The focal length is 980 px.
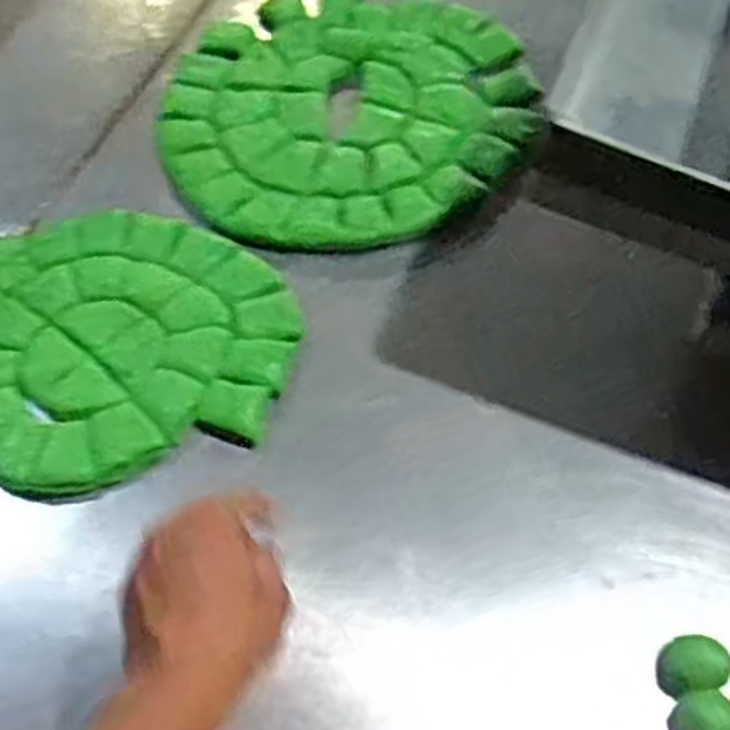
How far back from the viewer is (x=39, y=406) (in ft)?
2.103

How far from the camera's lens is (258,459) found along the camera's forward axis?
637mm

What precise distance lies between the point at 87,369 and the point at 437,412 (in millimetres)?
238

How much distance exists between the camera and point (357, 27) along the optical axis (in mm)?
875

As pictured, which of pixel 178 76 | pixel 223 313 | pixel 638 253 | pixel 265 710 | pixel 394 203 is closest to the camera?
pixel 265 710

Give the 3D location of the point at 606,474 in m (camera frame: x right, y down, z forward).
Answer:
(0.157, 0.071, 0.642)

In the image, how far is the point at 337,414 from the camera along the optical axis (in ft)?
2.180

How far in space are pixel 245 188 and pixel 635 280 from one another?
30.2 centimetres

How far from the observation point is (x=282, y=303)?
2.239 feet

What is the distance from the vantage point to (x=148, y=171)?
786mm

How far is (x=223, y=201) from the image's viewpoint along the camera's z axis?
29.34 inches

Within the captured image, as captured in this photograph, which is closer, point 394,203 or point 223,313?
point 223,313

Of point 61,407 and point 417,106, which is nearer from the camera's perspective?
point 61,407

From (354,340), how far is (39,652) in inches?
11.12

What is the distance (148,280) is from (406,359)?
0.190 metres

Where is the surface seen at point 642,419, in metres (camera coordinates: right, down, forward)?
(0.178, 0.035, 0.637)

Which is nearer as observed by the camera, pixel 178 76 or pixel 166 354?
pixel 166 354

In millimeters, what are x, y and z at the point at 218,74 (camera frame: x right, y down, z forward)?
(-127, -251, 859)

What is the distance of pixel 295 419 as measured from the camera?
0.656m

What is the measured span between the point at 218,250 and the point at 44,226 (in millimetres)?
142

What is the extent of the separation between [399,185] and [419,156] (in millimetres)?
33

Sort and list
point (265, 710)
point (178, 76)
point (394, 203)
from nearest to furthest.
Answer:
point (265, 710) < point (394, 203) < point (178, 76)

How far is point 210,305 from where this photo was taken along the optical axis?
681 millimetres
